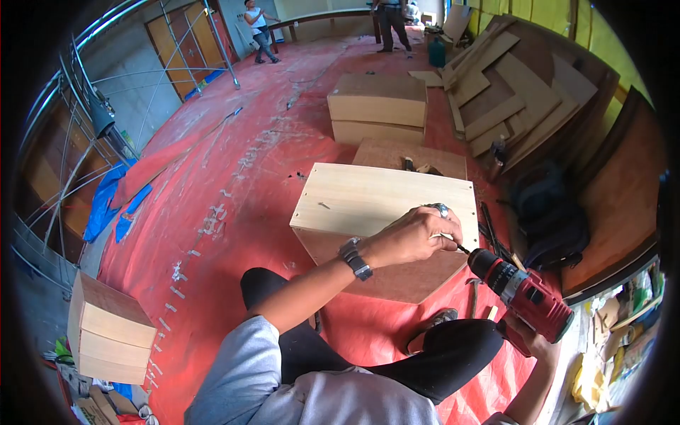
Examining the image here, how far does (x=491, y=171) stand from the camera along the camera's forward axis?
3.682 feet

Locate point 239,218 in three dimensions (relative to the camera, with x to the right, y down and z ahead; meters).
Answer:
(-0.657, -0.035, 1.257)

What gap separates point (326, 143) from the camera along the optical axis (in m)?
1.50

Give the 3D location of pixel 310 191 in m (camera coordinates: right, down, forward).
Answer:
(-0.076, -0.076, 0.502)

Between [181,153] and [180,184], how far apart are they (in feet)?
1.80

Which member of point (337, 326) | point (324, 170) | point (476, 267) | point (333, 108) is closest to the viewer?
point (476, 267)

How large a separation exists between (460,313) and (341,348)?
0.57 metres

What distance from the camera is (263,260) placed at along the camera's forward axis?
1.06 metres

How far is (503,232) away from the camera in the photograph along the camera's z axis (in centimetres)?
98.1

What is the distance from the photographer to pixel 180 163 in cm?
175.2

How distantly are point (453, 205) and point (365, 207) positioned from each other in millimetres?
194

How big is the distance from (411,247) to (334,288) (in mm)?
129

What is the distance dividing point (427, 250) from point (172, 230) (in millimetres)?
1788

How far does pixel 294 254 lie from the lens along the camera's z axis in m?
1.08

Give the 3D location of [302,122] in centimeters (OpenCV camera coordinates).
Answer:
(-36.1, -88.6, 172.6)

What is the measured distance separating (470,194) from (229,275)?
1.19 m

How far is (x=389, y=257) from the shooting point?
12.00 inches

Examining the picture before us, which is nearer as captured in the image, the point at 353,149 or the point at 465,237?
the point at 465,237

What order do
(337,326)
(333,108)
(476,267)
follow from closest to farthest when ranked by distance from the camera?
(476,267), (337,326), (333,108)

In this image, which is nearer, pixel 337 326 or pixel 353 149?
pixel 337 326

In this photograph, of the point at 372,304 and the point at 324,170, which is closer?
the point at 324,170

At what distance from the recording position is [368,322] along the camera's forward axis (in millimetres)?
885

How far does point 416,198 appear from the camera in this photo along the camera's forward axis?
1.461 feet
